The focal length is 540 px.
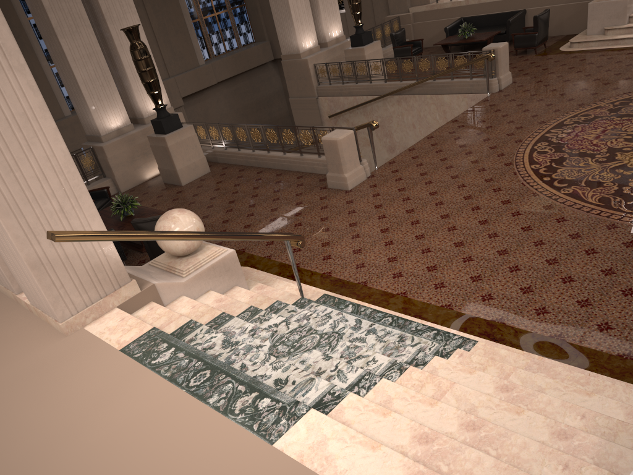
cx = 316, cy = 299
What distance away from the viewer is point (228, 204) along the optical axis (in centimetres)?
911

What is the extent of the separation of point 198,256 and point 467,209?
3.52m

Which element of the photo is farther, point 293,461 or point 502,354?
point 502,354

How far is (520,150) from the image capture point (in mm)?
8204

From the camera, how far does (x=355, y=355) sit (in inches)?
162

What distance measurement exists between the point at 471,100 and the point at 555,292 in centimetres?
745

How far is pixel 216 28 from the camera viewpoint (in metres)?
20.1

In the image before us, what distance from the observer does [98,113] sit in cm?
1064

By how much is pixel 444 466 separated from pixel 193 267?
11.2 ft

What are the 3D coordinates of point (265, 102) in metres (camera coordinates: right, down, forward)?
(-2.07, -7.98, 22.06)

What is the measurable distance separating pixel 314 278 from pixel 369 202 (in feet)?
6.57

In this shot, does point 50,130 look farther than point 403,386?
Yes

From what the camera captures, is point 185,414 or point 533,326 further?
point 533,326

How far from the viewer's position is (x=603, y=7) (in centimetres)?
1200

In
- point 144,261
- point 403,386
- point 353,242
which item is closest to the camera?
point 403,386

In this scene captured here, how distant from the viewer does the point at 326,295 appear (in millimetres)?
5753

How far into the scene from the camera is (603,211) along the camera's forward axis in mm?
6204

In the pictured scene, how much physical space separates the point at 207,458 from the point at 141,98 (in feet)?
32.8

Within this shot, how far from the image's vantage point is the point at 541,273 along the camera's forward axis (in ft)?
17.9

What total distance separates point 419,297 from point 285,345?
6.29 feet

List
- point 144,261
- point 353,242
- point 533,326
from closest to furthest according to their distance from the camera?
point 533,326 → point 353,242 → point 144,261

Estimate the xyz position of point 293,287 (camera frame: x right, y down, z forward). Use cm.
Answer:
(-26, -14, 605)

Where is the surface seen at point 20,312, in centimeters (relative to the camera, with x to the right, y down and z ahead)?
(-282, 11, 519)
